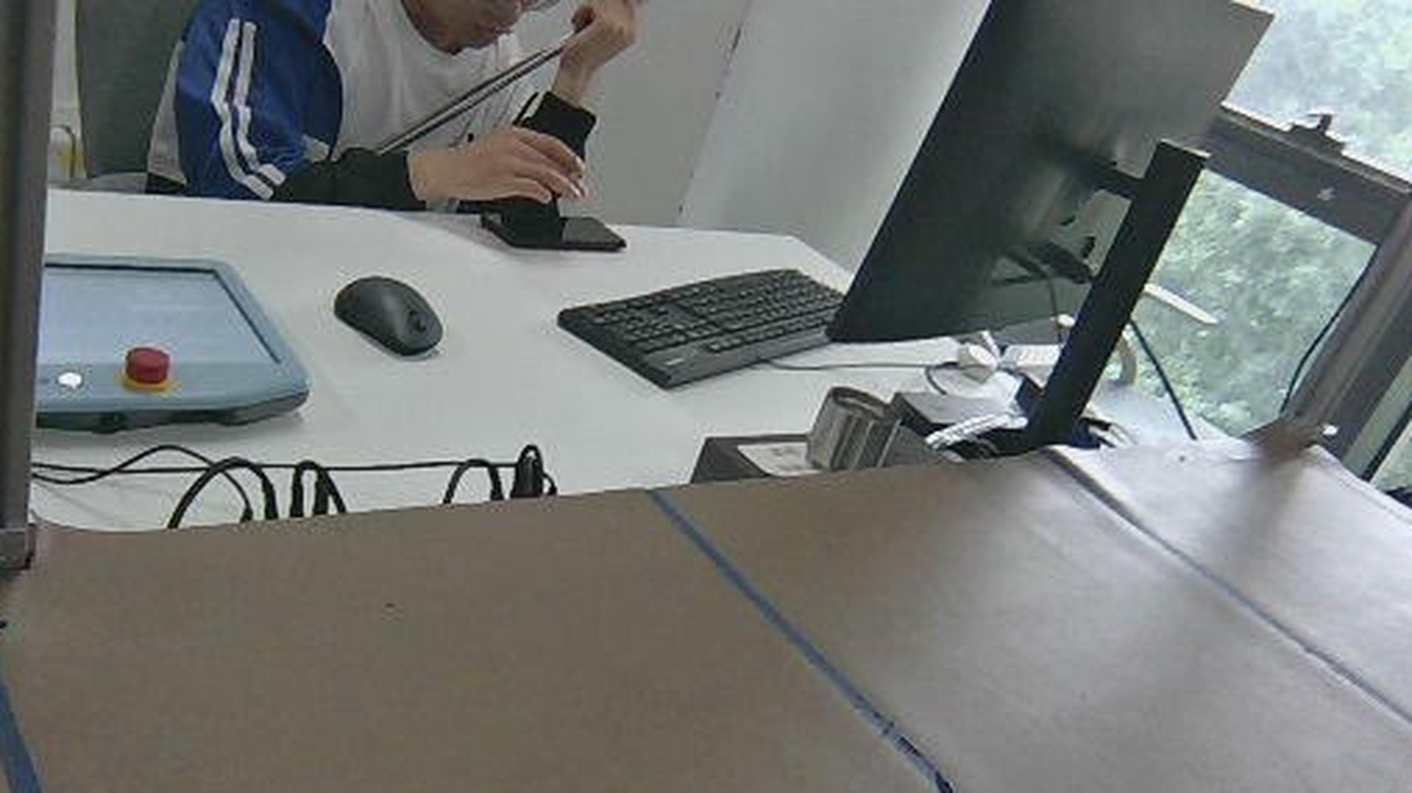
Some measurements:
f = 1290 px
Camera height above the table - 14.6 in
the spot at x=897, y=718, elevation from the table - 0.0 in
